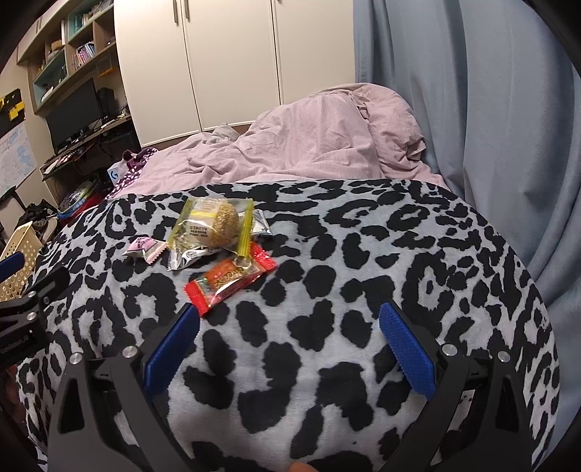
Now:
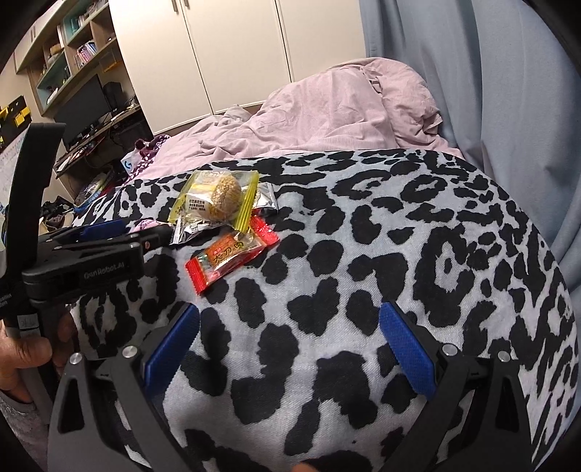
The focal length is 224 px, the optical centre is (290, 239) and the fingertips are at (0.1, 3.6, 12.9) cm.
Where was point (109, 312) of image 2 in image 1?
[106, 327]
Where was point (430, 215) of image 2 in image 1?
[414, 242]
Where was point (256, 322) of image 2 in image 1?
[259, 341]
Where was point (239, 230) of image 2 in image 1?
[239, 256]
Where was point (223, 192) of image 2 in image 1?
[224, 219]
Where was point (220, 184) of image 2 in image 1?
[221, 212]
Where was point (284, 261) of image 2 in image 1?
[282, 285]
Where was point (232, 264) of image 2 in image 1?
[232, 288]
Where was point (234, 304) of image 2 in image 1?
[236, 326]
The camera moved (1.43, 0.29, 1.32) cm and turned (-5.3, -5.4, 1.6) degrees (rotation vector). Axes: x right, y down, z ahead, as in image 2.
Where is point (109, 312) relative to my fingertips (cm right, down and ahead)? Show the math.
Same point in image 1: (106, 327)
Lens distortion: large, but it has little effect on this depth
Corrected for the turn = (106, 327) rotated by (5.3, 5.4, -1.6) degrees = (146, 303)
Disparity in x = 146 - 109 = 37 px
Pixels from centre = 146 - 290 = -144 px
Depth = (focal length * move right - pixels from centre * move ahead) / disparity = (224 * 1.43 - (-144) * 1.32) / 37 = (320.32 - (-190.08)) / 37 = 510.4 / 37 = 13.8 cm
Right of the camera ≈ -15.5 cm
Down from the camera ≈ 6.3 cm
Offset = (right, down, depth) - fingertips = (-15.5, 6.3, 13.8) - (0.1, 3.6, 12.9) = (-15.6, 2.7, 0.9) cm
Between the fingers? no
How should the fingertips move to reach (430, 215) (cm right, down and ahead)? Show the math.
Same point in image 1: (414, 242)
Lens distortion: too large to triangulate
Depth by eye ≈ 15.1 cm
Right of the camera ≈ 11.1 cm
Down from the camera ≈ -2.0 cm
Offset = (right, down, depth) - fingertips = (11.1, -2.0, 15.1) - (0.1, 3.6, 12.9) = (11.0, -5.6, 2.2) cm
Between the fingers? no
